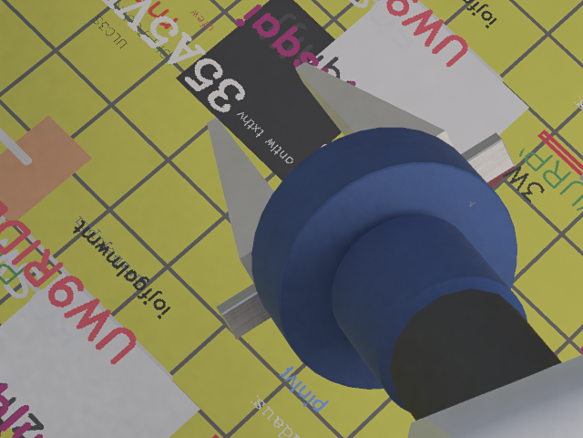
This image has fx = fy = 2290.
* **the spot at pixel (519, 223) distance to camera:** 102.0 cm
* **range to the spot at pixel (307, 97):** 102.8 cm
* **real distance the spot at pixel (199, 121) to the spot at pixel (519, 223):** 14.9 cm
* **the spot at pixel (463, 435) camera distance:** 62.7 cm
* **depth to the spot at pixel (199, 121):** 101.4 cm
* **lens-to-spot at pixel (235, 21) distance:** 103.7 cm
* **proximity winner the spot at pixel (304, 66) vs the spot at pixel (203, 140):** The spot at pixel (304, 66)
